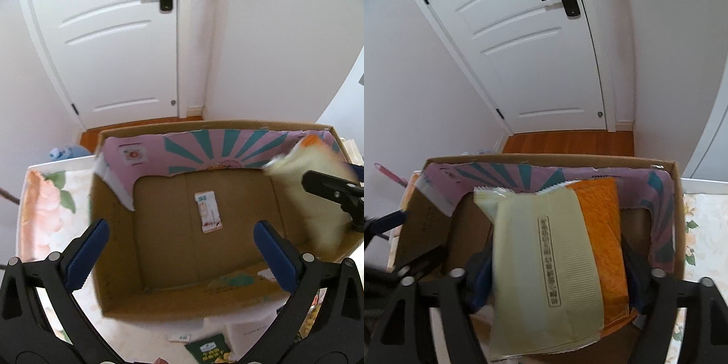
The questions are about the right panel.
**what depth is the snack packet @ x=552, y=262 at
Measure in mm. Answer in JSON.**
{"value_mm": 84}

**What's the depth of the open cardboard box @ x=677, y=223 in this frame in mm? Answer in JSON.**
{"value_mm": 101}

**Estimate depth: the surface at x=680, y=67. Measure in mm. Answer in JSON.**
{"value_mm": 170}

**In this image, is the surface at x=568, y=264 over 60 millimeters away from the camera? Answer in JSON.**
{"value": true}

**If I'm looking through this camera, how far away is the white door @ x=544, y=62 in mm? Answer in JSON.**
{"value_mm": 852}

